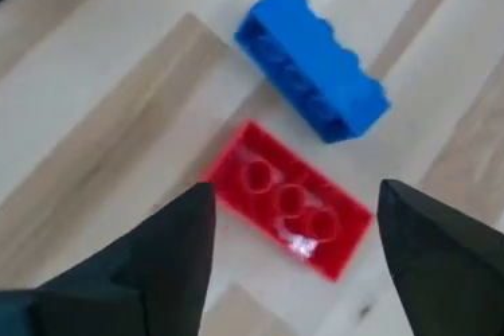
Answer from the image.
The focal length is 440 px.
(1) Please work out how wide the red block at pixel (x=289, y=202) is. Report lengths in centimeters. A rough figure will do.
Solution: I'd say 3 centimeters.
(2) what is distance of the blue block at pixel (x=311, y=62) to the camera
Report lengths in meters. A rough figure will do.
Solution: Estimated at 0.16 meters.
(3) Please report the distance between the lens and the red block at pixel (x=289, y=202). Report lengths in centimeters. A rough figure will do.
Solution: It's roughly 17 centimeters from the lens.
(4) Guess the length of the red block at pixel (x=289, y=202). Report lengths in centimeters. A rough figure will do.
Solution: Estimated 6 centimeters.
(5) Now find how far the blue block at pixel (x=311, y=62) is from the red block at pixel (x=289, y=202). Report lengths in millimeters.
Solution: Roughly 54 millimeters.
